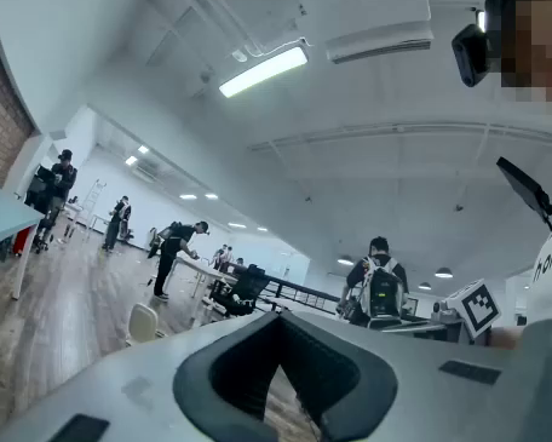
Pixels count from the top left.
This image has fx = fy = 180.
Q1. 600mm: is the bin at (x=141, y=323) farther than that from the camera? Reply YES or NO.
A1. YES

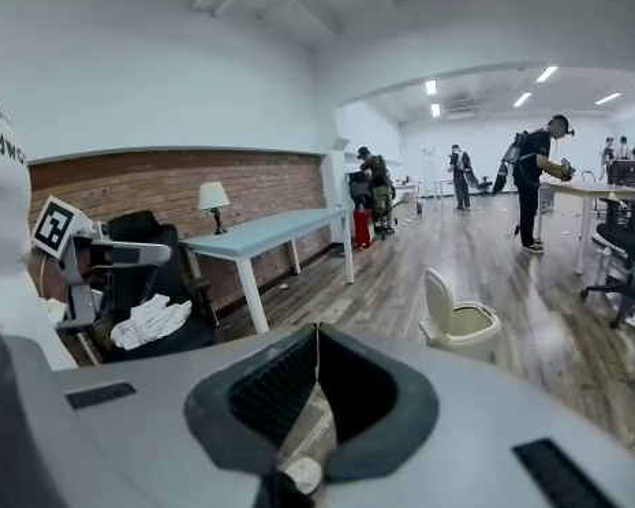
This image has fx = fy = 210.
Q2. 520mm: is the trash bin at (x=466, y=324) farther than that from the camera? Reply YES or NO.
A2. YES

